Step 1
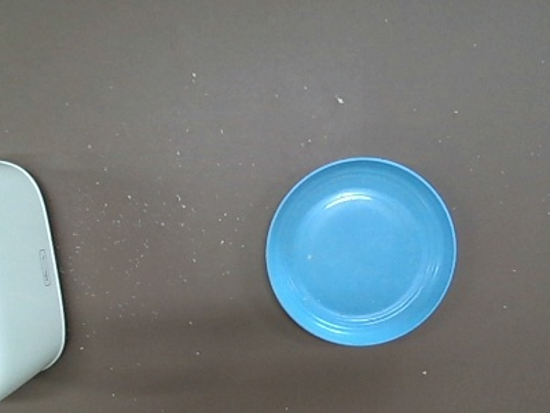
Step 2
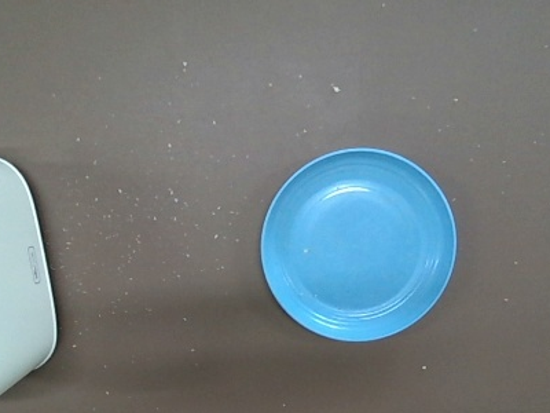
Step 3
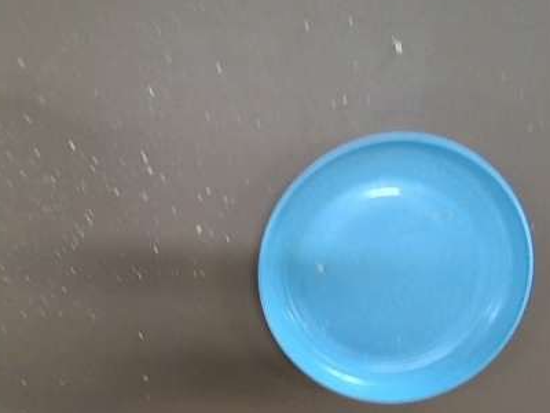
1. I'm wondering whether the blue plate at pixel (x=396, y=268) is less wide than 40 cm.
Yes.
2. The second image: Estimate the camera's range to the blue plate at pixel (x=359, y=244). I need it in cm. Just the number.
55.8
